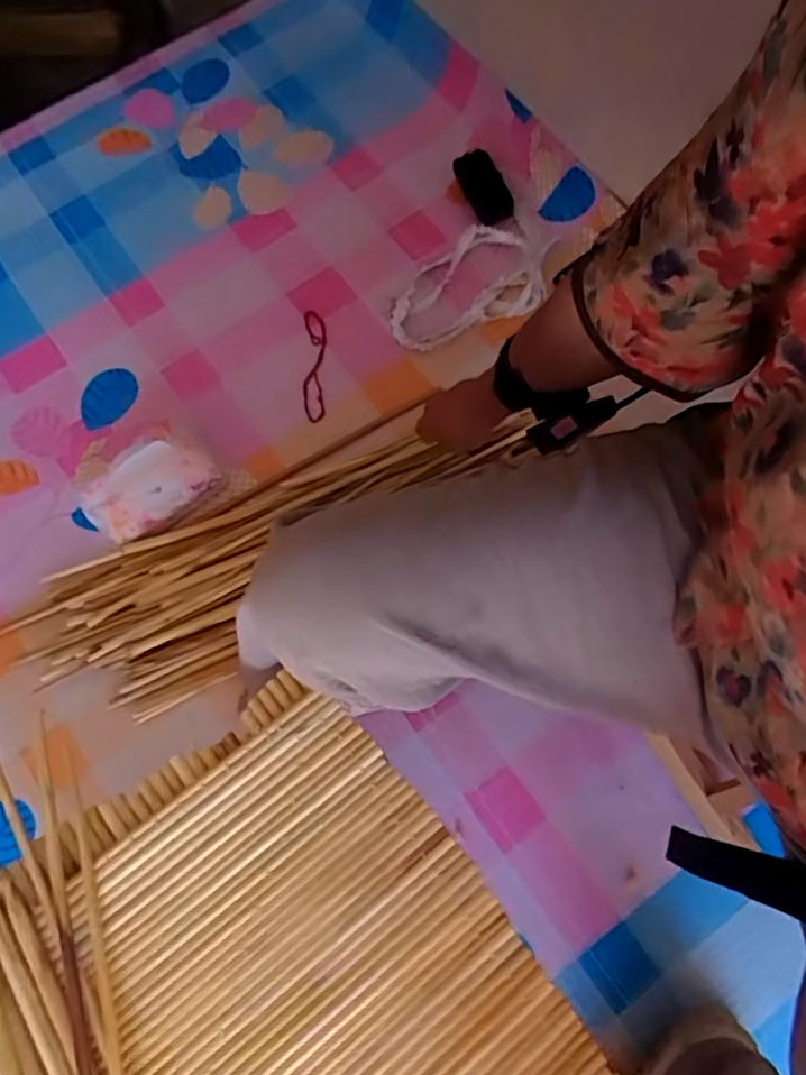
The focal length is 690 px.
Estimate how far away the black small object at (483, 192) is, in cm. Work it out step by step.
Edges: (466, 152), (502, 223)
True size ~ 10.7 cm
Apparent size = sqrt((502 - 466)**2 + (223 - 152)**2) = 80 px
Depth = focal length * true size / apparent size = 690 * 10.7 / 80 = 92.3 cm
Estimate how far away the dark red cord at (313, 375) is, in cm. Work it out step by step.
Edges: (315, 311), (313, 424)
True size ~ 15.0 cm
Apparent size = sqrt((315 - 313)**2 + (424 - 311)**2) = 113 px
Depth = focal length * true size / apparent size = 690 * 15.0 / 113 = 91.6 cm
